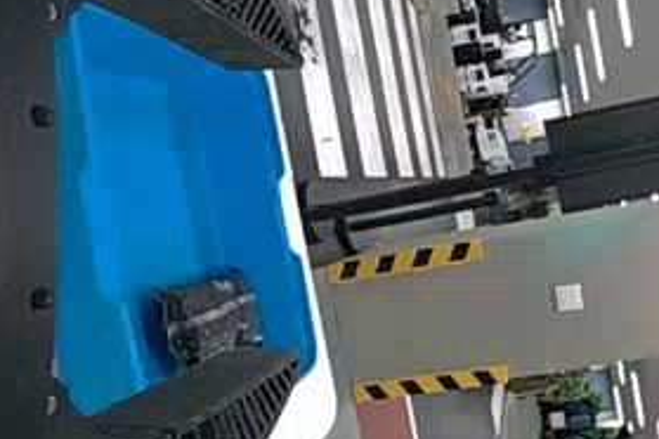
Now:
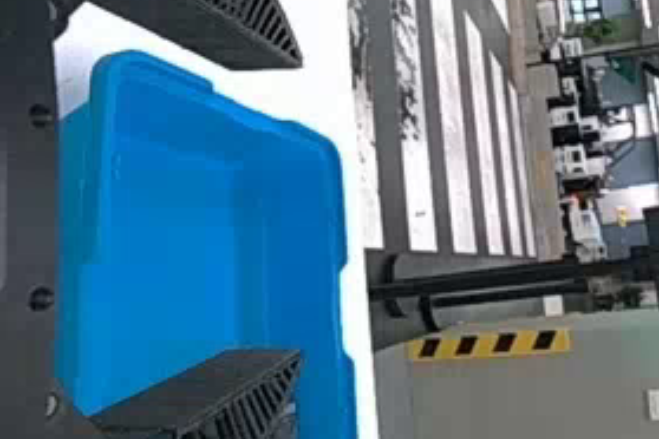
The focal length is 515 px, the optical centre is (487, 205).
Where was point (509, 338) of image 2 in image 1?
[426, 253]
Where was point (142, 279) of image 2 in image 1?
[107, 192]
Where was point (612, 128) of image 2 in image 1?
[514, 45]
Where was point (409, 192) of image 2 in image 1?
[314, 118]
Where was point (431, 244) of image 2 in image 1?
[340, 169]
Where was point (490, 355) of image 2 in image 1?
[409, 270]
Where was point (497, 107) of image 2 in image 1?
[396, 26]
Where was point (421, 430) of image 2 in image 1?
[349, 346]
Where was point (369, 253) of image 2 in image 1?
hidden
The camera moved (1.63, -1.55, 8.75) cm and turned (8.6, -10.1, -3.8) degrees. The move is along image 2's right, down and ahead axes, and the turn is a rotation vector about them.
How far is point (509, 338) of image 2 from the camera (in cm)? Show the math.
In image 1: (426, 253)
Lens distortion: small
Without the rotation = (426, 253) rotated by (-8.6, 10.1, 3.8) degrees = (511, 331)
Disparity in y = 331 - 338 = -7 px, too small to triangulate
Depth by eye ≈ 240.6 cm
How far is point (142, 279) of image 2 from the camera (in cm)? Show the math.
In image 1: (107, 192)
Lens distortion: small
Without the rotation = (107, 192) rotated by (-8.6, 10.1, 3.8) degrees = (230, 247)
Disparity in x = 230 - 142 = 88 px
Pixels from centre = 230 - 487 = -257 px
Depth = (focal length × move right - pixels from centre × move ahead) / disparity = (515 × 1.63 - (-257) × 8.75) / 88 = (839.45 - (-2248.75)) / 88 = 3088.2 / 88 = 35.1 cm
